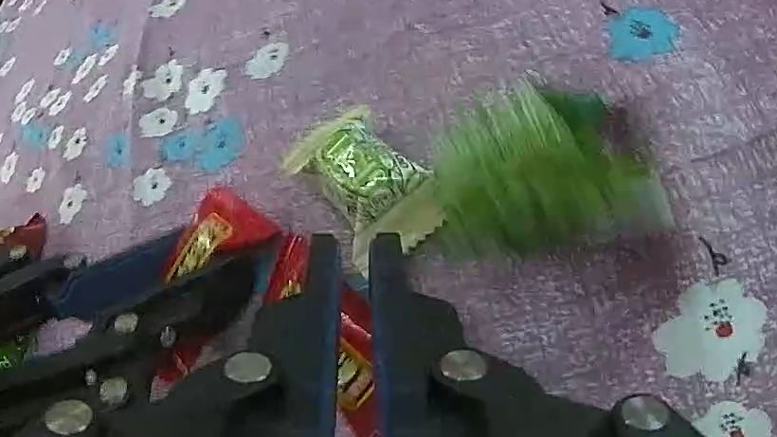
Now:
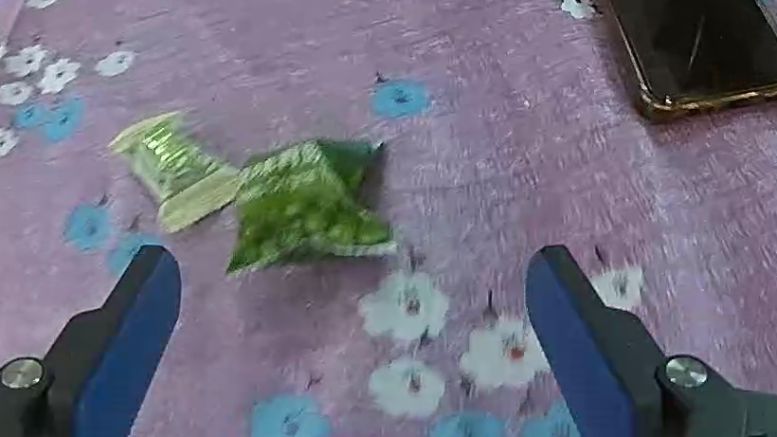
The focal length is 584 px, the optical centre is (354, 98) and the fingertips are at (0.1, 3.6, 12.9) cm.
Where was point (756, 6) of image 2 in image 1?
out of view
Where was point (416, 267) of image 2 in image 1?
[720, 271]
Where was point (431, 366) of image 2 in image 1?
[754, 405]
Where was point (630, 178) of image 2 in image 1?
out of view
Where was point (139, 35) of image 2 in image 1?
[288, 20]
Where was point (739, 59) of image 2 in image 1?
out of view
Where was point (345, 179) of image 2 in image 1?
[608, 166]
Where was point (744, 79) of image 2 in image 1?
out of view
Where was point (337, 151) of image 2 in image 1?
[586, 119]
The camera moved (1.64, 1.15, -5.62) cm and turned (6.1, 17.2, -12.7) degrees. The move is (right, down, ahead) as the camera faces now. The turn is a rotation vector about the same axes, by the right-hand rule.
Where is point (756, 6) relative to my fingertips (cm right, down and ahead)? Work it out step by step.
In image 1: out of view, so can't triangulate
Depth by eye ≈ 20.7 cm
Right of the camera ≈ 17.4 cm
Down from the camera ≈ -4.0 cm
Offset = (right, down, depth) - fingertips = (17.4, -4.0, 20.7) - (0.1, 3.6, 12.9) = (17.3, -7.6, 7.8) cm
Between the fingers? no
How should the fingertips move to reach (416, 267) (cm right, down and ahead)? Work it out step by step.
In image 1: (720, 271)
Lens distortion: too large to triangulate
Depth by eye ≈ 17.8 cm
Right of the camera = (x - centre x) × depth / focal length = (416 - 354) × 17.8 / 584 = 1.9 cm
Down from the camera = (y - centre y) × depth / focal length = (267 - 98) × 17.8 / 584 = 5.2 cm
Offset = (right, down, depth) - fingertips = (1.9, 5.2, 17.8) - (0.1, 3.6, 12.9) = (1.8, 1.6, 4.9) cm
Between the fingers? no
